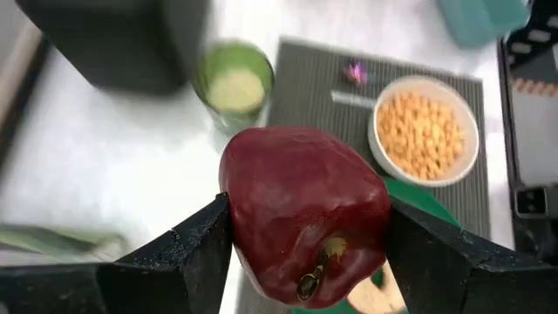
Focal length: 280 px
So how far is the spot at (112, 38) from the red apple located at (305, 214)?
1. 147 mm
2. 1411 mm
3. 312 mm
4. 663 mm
3

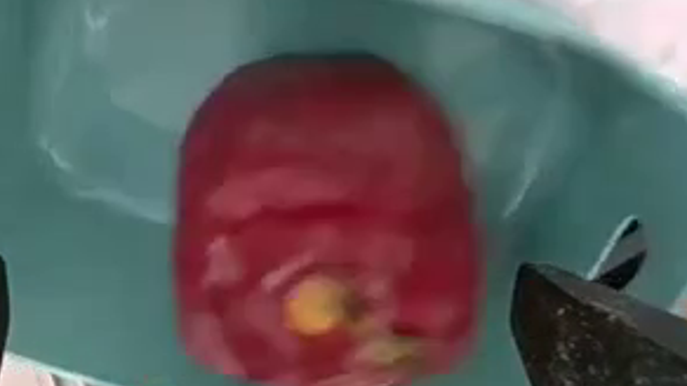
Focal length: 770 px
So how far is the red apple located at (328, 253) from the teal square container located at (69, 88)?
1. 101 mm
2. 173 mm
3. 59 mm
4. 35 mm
1

